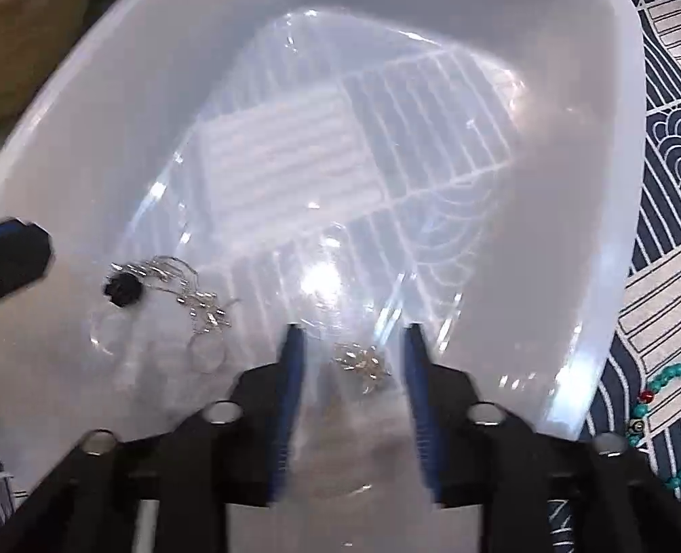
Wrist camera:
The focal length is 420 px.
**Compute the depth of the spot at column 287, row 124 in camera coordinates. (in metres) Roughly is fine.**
0.19 m

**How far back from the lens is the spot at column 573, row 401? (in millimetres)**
87 mm

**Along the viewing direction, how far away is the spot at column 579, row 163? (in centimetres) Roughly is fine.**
12 cm

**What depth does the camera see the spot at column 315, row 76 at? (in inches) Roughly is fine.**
8 in

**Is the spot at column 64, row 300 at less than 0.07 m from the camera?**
No

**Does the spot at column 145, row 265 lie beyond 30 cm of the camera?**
No

